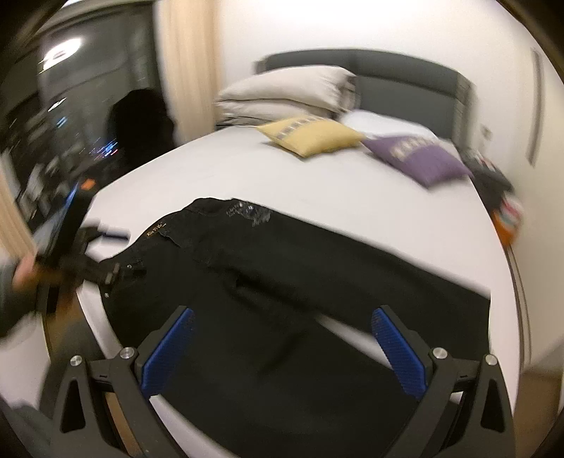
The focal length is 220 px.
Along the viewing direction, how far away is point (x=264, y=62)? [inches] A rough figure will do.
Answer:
61 in
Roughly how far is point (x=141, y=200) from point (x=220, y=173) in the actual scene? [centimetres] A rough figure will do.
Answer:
31 cm
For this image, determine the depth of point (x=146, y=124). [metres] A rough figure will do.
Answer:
1.26 m
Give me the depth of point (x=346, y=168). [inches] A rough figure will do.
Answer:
28 in
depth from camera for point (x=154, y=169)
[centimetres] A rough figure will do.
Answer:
90 cm
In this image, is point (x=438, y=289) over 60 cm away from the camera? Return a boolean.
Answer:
false
